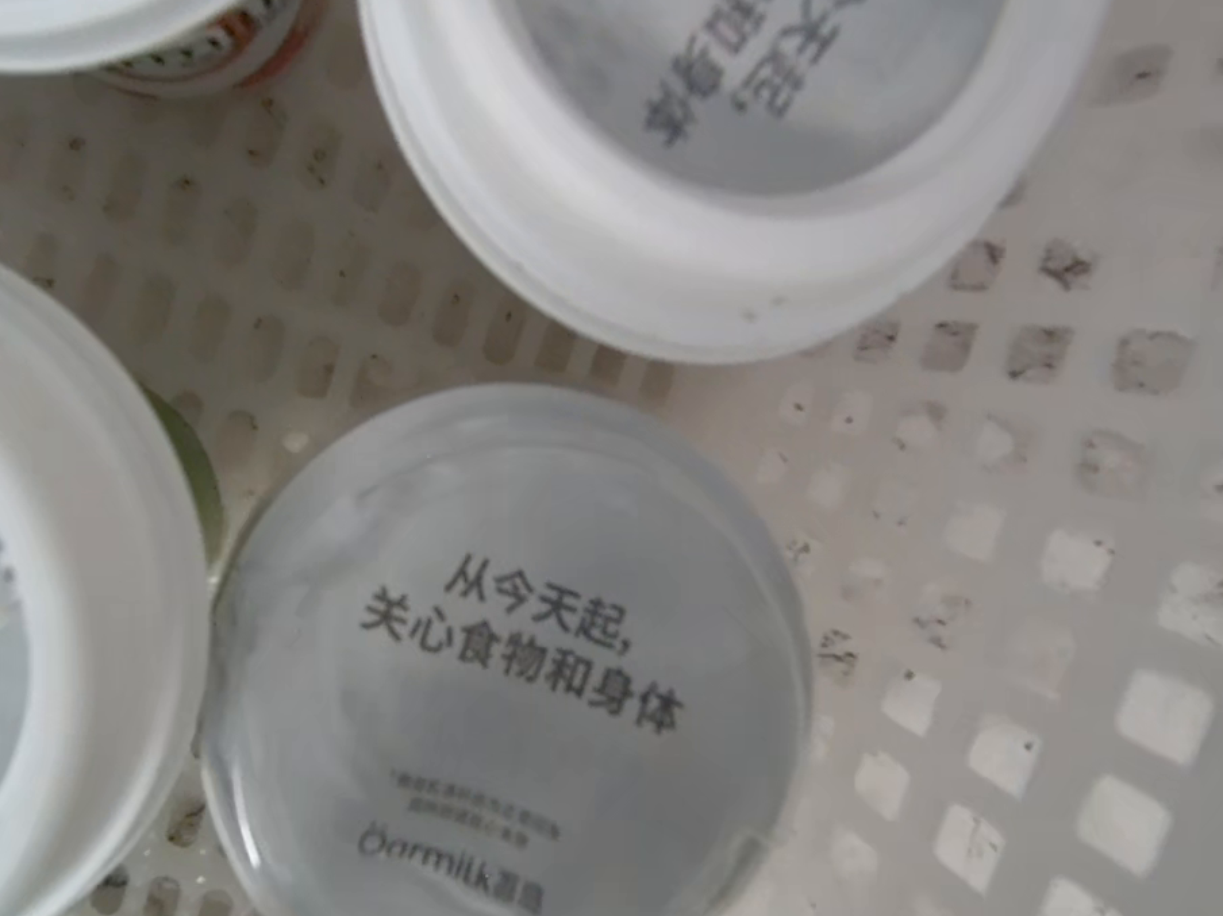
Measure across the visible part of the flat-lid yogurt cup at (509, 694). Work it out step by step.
Physical size: about 7.2 cm
Opposite edges: (244, 896), (752, 510)
Size in the image = sqrt((752 - 244)^2 + (896 - 510)^2) = 638 px
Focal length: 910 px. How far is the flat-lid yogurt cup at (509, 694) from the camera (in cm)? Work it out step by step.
Depth = focal length * physical size / size in the image = 910 * 7.2 / 638 = 10.3 cm
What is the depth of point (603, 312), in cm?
8.1
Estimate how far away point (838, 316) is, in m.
0.079
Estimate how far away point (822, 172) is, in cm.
7.2
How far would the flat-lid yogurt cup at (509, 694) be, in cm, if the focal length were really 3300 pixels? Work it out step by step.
Depth = focal length * physical size / size in the image = 3300 * 7.2 / 638 = 37.2 cm
